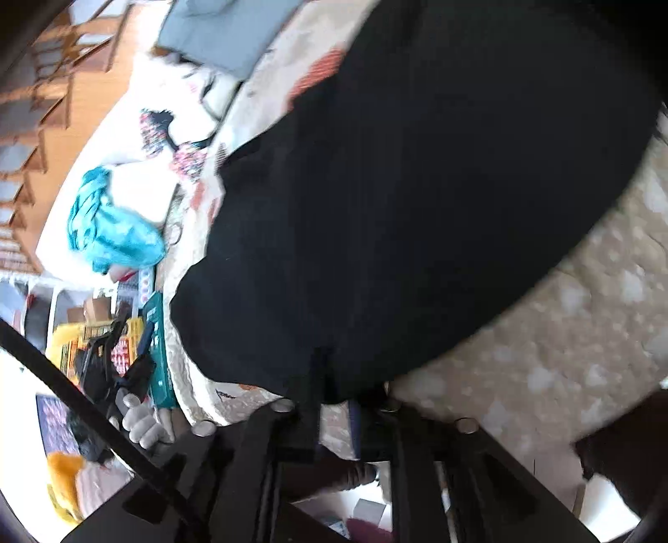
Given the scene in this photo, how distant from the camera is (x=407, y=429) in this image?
65 millimetres

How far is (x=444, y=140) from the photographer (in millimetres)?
78

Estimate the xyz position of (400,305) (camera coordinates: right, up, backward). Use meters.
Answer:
(0.026, -0.006, -0.094)

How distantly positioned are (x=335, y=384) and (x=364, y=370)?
1.5 centimetres

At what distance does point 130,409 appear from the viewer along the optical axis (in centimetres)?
22.7

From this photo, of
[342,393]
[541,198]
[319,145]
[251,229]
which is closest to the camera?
[541,198]

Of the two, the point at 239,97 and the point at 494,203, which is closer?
the point at 494,203

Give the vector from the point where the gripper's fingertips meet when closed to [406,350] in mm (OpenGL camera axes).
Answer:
(29, 12, 34)

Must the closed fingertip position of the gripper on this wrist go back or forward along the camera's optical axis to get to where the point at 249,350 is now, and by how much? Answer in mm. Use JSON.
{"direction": "forward", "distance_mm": 49}

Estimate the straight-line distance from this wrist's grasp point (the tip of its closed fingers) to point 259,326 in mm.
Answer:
61

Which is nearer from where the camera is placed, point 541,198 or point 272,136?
point 541,198

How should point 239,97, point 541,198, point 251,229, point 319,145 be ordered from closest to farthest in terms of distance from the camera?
point 541,198
point 319,145
point 251,229
point 239,97

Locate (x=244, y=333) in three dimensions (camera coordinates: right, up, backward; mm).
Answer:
(-63, -34, -180)

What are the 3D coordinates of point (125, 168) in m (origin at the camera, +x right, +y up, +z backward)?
(-0.709, 0.413, -0.609)

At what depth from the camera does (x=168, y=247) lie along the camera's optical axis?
0.722 m

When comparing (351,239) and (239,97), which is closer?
(351,239)

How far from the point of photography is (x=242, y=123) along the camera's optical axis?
35.8cm

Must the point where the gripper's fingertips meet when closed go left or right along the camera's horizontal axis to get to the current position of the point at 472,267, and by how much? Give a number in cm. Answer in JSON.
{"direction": "right", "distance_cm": 4.8}

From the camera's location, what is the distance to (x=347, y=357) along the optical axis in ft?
0.352

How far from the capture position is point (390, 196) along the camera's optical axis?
0.308 feet

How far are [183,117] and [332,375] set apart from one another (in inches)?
24.87

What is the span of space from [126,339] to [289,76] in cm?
77.0

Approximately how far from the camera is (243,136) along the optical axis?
0.329 m

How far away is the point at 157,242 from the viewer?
71.4 centimetres

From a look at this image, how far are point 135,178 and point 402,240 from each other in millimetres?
935

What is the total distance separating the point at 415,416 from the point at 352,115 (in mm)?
139

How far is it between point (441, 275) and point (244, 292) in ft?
0.449
